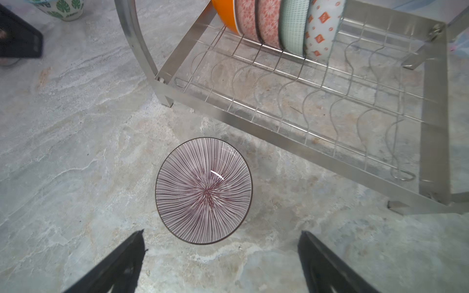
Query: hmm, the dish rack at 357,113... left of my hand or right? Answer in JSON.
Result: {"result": "right"}
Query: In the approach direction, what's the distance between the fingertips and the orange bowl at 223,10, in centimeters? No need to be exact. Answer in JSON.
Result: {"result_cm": 26}
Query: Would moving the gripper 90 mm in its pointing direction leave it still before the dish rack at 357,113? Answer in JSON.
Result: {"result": true}
